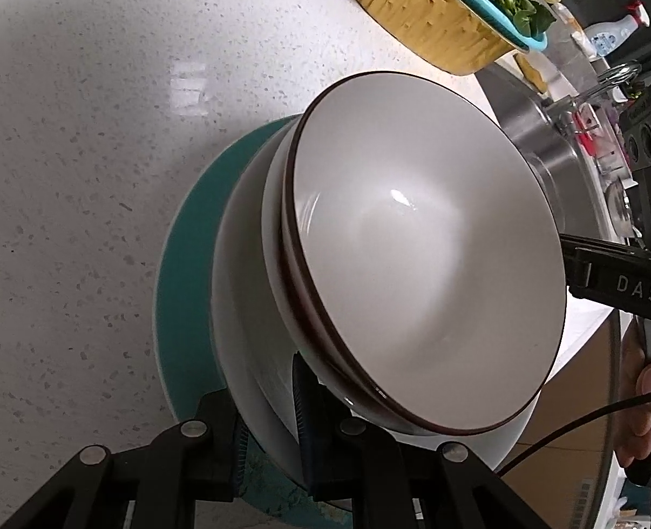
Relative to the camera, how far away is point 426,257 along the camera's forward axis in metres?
0.188

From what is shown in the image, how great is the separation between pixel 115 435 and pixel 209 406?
83 mm

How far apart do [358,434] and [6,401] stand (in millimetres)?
159

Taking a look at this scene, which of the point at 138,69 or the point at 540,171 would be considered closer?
the point at 138,69

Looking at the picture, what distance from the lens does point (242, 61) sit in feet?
0.686

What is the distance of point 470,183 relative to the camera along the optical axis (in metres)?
0.171

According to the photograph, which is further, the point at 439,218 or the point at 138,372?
the point at 439,218

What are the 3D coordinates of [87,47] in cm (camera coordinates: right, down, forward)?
(-15.4, -15.5, 14.7)

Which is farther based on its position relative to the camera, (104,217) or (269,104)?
(269,104)

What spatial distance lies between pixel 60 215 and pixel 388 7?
0.415m

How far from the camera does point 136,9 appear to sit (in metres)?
0.171

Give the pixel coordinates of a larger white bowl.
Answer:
(241, 310)

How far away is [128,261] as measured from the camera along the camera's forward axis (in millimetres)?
142

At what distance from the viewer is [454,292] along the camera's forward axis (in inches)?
7.30

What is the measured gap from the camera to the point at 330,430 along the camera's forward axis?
78mm

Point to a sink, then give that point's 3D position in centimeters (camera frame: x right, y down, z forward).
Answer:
[536,121], at (67.3, -44.1, 81.4)

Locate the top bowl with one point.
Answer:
(423, 267)

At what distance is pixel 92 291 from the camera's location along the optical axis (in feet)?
0.426

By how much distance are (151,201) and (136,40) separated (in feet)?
0.439

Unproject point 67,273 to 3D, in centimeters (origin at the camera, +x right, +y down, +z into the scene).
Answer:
(-12.2, 0.3, 12.4)
